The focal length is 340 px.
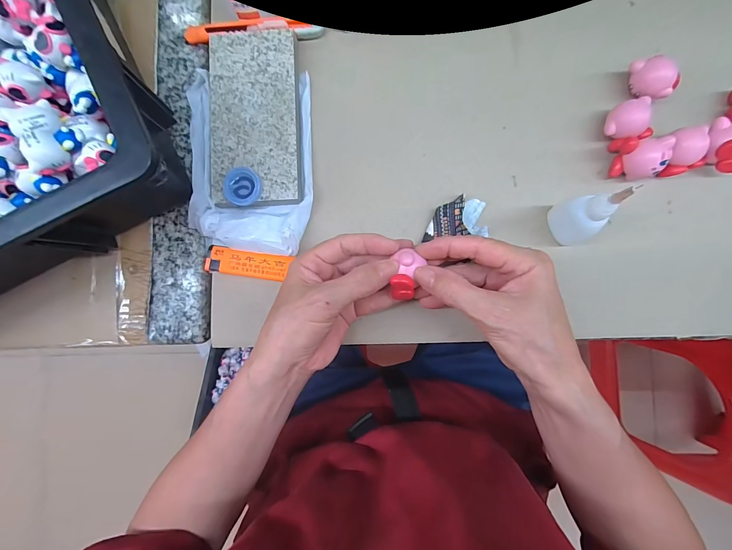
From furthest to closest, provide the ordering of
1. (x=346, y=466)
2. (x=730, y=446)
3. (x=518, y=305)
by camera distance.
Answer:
1. (x=730, y=446)
2. (x=346, y=466)
3. (x=518, y=305)

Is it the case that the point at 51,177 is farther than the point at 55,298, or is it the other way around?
the point at 55,298

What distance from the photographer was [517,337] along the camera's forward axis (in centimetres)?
20.6

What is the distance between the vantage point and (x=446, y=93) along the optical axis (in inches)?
11.68

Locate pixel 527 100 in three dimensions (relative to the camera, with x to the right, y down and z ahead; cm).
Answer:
(13.9, -15.0, 29.1)

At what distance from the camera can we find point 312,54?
0.303 metres

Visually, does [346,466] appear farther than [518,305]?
Yes

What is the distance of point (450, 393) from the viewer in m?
0.403

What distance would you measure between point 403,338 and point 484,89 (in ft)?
0.746

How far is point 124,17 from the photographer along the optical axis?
0.300 metres

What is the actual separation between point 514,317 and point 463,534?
13.3 centimetres

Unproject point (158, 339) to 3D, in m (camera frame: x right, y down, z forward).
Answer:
(-0.181, 0.056, 0.293)

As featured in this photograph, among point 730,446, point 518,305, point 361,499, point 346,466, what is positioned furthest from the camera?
point 730,446

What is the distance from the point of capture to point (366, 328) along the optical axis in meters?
0.289

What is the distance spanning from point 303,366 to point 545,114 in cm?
28.9

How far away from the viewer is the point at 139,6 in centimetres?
30.2

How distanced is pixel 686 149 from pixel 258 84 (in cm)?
34.8

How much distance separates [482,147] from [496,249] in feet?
0.397

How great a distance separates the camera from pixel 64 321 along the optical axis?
0.961ft

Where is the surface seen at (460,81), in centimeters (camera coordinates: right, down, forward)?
(8.3, -17.0, 29.5)

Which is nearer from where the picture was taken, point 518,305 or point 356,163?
point 518,305

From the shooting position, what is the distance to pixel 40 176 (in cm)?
21.2

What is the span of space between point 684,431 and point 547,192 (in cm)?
111.4
